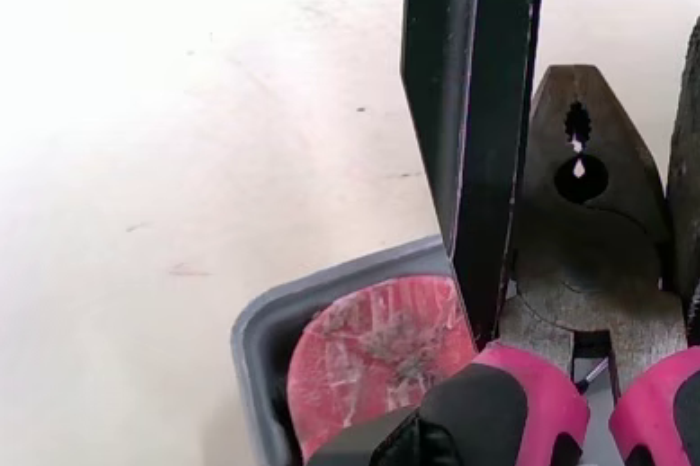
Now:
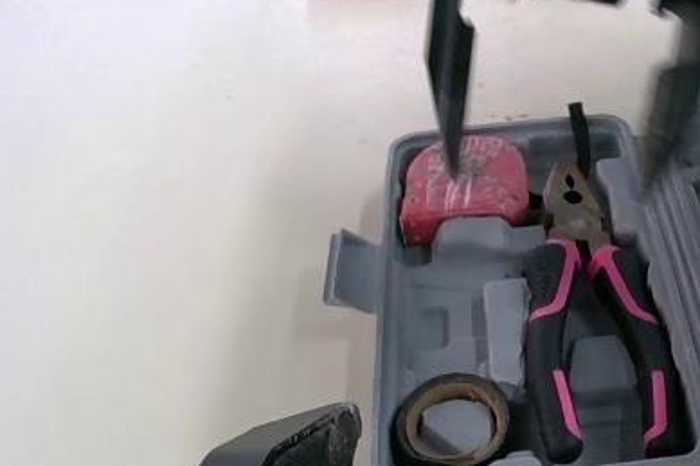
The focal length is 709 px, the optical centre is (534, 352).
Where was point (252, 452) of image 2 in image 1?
on the gripper
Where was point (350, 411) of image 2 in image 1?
on the gripper
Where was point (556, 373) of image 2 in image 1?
out of view
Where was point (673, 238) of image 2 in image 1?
out of view
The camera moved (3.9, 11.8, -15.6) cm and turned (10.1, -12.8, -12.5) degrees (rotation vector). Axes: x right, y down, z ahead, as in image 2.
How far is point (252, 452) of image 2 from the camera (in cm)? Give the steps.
Same point in image 1: it moves with the camera, so can't triangulate
Depth by eye: about 7.5 cm
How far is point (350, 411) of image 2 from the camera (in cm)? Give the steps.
Same point in image 1: it moves with the camera, so can't triangulate
Depth by eye: about 10.1 cm
